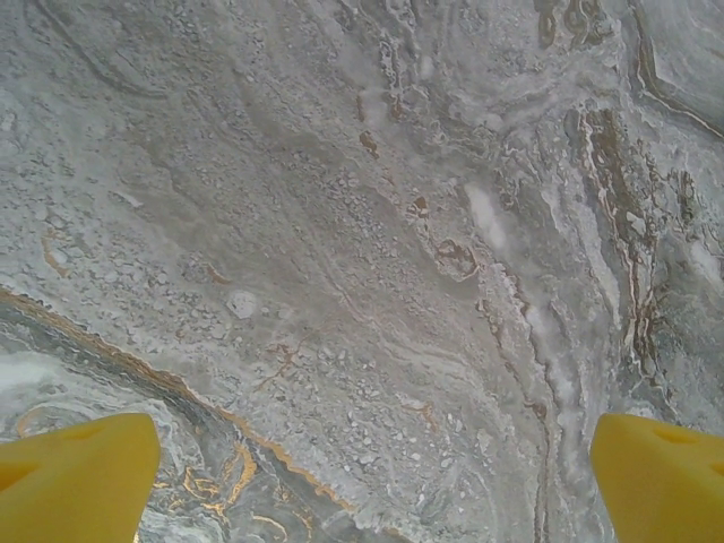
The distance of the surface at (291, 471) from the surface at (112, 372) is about 75 mm.
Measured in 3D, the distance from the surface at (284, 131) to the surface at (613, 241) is 177 mm.
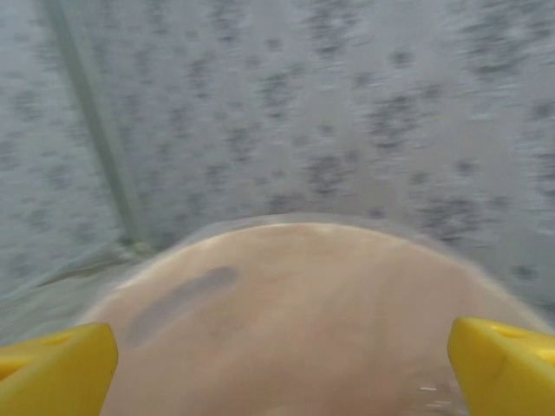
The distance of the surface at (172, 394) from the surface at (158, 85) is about 365 mm.
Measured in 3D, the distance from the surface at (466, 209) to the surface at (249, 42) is 233 mm.
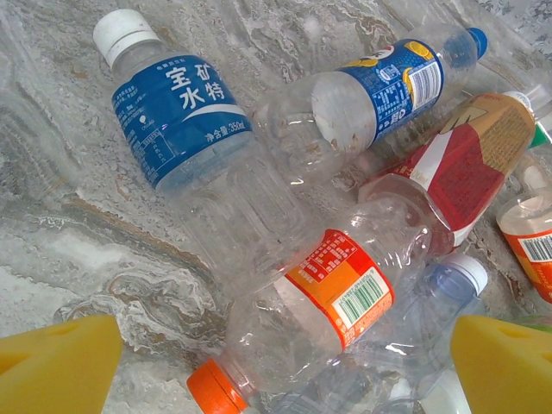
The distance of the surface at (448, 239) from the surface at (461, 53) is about 148 mm.
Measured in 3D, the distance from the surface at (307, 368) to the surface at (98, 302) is 116 mm.
